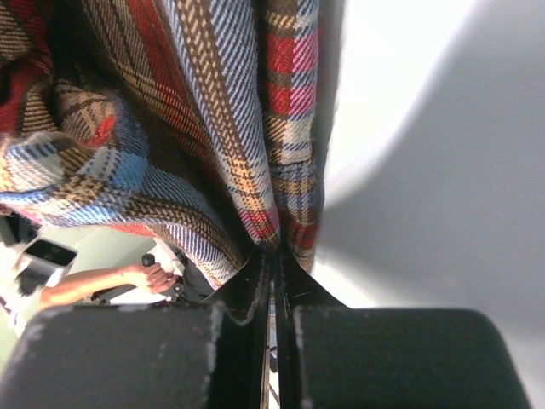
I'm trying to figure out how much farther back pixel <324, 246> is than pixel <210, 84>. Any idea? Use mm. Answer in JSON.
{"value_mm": 66}
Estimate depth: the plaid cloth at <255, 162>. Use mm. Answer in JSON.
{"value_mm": 98}
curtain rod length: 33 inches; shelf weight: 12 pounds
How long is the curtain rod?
The curtain rod is 33 inches long.
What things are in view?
A plaid cloth, a black gripper, a white surface, and a person's arm with a hand near some dark equipment.
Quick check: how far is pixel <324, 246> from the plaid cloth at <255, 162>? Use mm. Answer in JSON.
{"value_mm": 63}
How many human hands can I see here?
Just one.
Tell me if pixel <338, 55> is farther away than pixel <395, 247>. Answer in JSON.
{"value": false}
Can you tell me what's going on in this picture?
A dark gripper is closed on a piece of patterned fabric in front of a pale surface, with someone's arm visible in the background.
